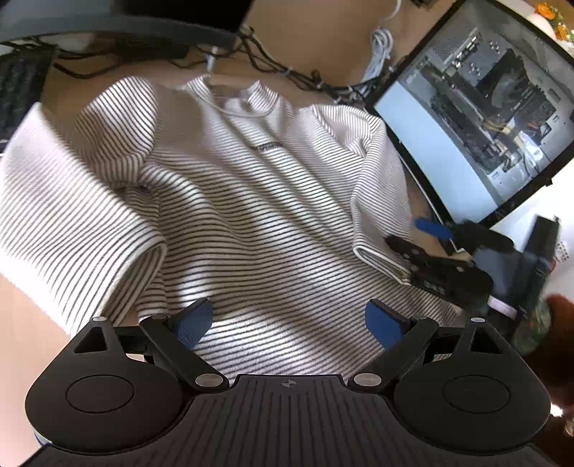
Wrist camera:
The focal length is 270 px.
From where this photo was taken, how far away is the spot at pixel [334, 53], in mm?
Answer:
443
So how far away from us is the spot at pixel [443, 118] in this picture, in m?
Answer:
0.389
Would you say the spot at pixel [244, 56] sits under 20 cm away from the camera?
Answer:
no
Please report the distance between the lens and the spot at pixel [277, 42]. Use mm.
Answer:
389
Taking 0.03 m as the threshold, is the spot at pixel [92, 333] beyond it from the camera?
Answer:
yes
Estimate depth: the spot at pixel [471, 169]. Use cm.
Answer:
35.5
